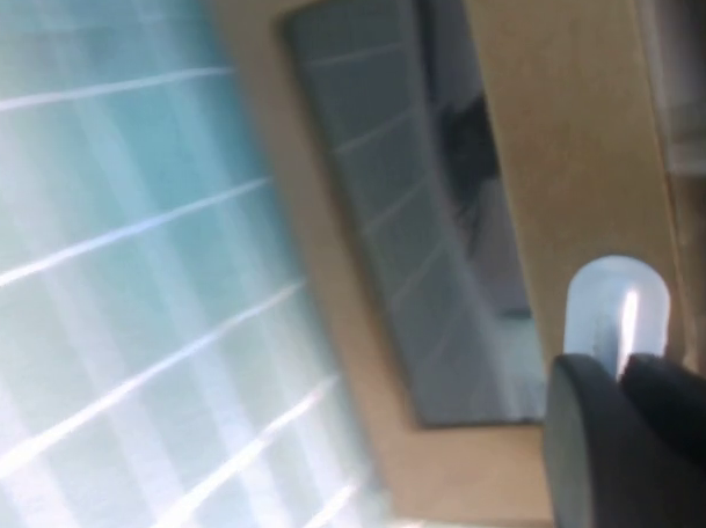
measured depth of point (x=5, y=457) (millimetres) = 205
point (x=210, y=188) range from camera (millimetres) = 290
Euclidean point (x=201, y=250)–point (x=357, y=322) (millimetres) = 76
